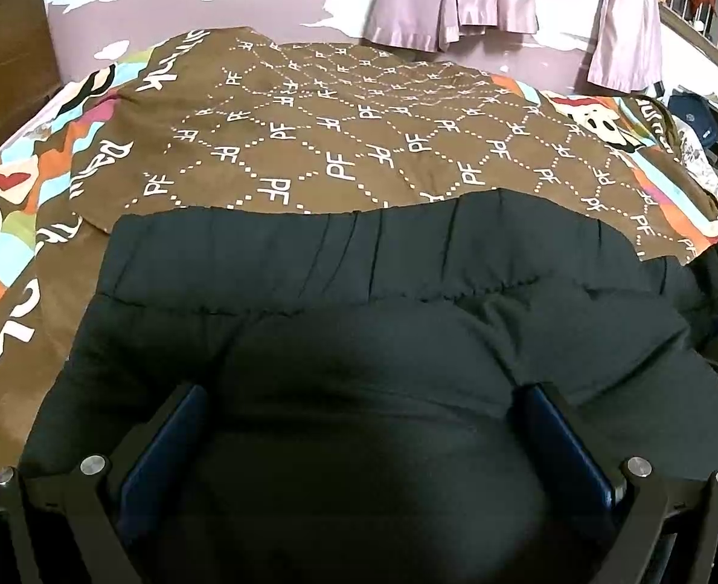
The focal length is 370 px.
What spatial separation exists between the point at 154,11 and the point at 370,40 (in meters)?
0.635

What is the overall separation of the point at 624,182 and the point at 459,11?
67.7 centimetres

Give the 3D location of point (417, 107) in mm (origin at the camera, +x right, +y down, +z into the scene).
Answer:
(85, -266, 484)

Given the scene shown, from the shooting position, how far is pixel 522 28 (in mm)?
799

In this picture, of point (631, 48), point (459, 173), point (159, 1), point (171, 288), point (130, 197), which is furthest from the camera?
point (631, 48)

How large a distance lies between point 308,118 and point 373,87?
33.1cm

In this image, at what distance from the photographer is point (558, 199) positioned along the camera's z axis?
1.225ft

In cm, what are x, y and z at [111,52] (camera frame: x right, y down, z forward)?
(-74.5, -70.9, 74.9)

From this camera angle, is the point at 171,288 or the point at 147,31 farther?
the point at 147,31

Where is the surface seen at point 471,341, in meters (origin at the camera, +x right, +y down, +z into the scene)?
(0.042, 0.018, 0.132)

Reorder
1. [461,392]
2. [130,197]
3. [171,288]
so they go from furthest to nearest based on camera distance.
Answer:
[130,197] > [171,288] > [461,392]

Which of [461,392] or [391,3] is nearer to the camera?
[461,392]

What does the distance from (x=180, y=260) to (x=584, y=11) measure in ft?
4.510

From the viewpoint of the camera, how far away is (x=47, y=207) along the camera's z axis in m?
0.317

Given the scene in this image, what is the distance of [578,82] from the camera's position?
0.978 m

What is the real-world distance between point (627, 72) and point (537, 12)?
0.392 meters

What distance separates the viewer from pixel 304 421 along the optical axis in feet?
0.374

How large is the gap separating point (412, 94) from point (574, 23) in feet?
2.765

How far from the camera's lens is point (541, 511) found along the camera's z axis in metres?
0.080

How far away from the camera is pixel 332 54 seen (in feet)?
2.439

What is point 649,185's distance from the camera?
1.327ft

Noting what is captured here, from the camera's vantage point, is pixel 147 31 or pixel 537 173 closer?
pixel 537 173

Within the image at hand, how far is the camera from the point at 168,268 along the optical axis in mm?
148
